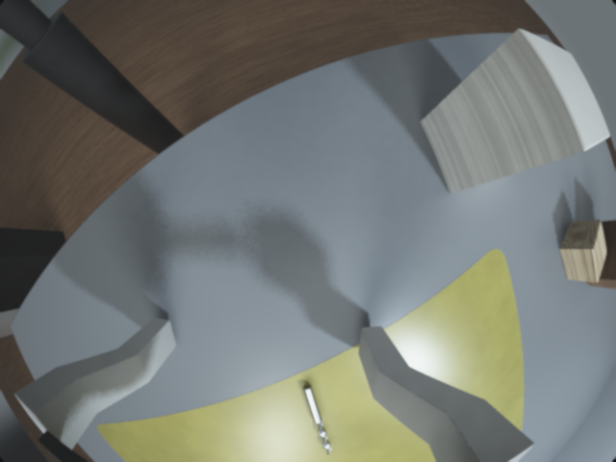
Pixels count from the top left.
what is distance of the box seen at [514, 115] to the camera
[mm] 54 mm.
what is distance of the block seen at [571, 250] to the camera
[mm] 103 mm.
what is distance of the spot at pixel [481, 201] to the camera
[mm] 113 mm.
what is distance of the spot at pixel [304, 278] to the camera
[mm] 106 mm.
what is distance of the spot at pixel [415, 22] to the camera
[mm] 896 mm.
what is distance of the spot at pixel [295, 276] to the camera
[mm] 106 mm.
